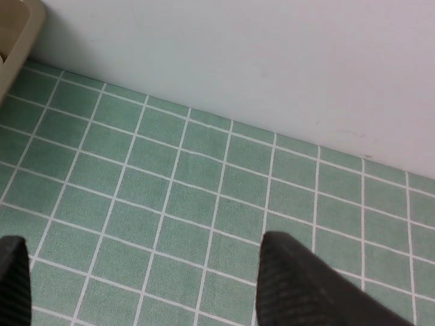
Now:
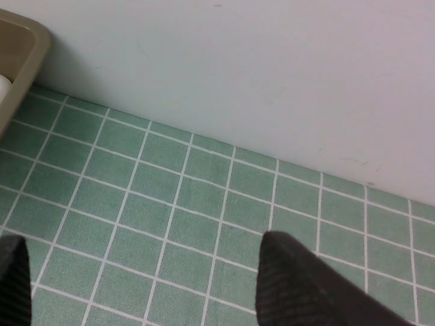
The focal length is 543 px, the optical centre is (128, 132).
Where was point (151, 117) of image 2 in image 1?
[148, 91]
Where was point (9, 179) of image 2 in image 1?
[6, 154]
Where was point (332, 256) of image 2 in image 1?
[328, 228]
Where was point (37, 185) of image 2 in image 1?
[34, 159]
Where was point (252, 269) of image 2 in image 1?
[250, 242]
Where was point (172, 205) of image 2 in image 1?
[170, 178]
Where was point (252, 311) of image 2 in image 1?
[250, 284]
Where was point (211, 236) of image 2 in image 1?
[209, 209]
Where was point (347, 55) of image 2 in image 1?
[346, 26]
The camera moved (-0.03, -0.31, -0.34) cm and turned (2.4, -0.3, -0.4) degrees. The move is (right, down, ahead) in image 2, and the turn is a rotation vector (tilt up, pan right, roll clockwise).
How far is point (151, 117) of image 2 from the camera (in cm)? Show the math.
Same point in image 1: (148, 91)
Lens distortion: small
Corrected for the turn = (148, 91) rotated by (-2.4, 0.3, 0.4) degrees = (151, 114)
Shift in y = 114 - 117 = -3 px, too small to triangulate
Depth by eye ~ 60.7 cm
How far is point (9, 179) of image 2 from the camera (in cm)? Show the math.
Same point in image 1: (6, 154)
Lens distortion: small
Corrected for the turn = (6, 154) rotated by (-2.4, 0.3, 0.4) degrees = (8, 176)
Shift in y = 176 - 179 = -3 px, too small to triangulate
Depth by eye ~ 52.9 cm
